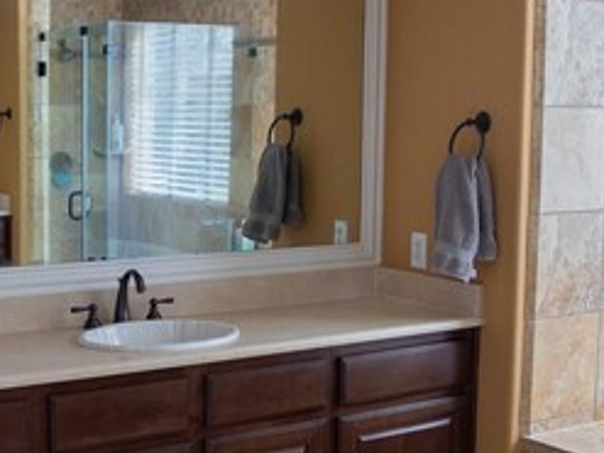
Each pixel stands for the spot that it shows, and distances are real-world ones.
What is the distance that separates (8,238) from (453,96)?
144 centimetres

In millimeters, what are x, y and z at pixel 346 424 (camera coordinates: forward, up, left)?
(3313, -573, -126)

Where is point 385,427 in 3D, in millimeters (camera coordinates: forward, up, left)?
(3404, -596, -245)

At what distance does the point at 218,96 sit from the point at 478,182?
853mm

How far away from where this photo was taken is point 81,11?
3.27m

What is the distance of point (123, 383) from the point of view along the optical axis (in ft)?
9.40

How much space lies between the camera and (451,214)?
347cm

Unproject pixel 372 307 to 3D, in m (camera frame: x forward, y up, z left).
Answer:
(3.70, -0.26, -0.23)

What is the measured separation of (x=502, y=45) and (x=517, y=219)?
1.69 feet

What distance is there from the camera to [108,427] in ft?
9.37

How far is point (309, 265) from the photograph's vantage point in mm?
3774

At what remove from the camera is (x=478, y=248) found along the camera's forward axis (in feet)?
11.3

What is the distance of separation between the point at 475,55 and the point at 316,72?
1.77 feet

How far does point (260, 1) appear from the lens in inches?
144

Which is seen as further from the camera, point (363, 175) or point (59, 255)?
point (363, 175)

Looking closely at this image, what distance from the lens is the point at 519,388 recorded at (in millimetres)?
3504

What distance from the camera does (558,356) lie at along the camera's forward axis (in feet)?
11.7

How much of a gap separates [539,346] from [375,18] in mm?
1200

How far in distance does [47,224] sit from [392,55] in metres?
1.30
